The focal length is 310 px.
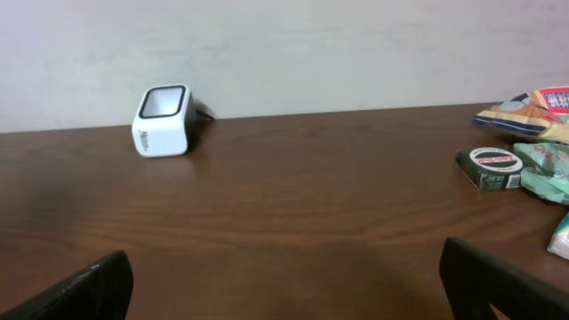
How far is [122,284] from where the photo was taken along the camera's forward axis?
0.087 m

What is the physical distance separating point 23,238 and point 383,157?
490 mm

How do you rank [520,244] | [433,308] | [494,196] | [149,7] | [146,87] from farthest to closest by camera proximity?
[146,87], [149,7], [494,196], [520,244], [433,308]

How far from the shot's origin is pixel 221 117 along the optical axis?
2.077 feet

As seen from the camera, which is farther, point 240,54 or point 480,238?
point 240,54

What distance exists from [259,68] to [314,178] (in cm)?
26.6

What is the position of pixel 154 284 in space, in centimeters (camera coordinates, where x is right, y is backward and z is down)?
(-12.7, -29.3, 12.2)

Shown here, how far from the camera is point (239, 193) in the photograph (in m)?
0.407

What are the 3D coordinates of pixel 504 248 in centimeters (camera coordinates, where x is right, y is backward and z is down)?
(21.5, -30.0, 8.6)

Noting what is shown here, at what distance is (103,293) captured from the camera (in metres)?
0.077

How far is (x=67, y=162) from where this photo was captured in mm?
525

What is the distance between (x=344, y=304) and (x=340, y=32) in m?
0.448

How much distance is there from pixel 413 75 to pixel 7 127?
87.6 centimetres

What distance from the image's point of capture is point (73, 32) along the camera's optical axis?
557 millimetres

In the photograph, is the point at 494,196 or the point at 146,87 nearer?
the point at 494,196

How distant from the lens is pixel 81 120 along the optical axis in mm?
651

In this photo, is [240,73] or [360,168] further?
[240,73]

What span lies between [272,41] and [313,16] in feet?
0.269

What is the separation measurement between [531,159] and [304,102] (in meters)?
0.368

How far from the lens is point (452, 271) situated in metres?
0.088

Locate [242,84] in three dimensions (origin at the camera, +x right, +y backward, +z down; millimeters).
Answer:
(-82, -594, -147)

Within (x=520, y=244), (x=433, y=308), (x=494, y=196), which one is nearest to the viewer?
(x=433, y=308)

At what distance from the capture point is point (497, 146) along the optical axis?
18.08 inches
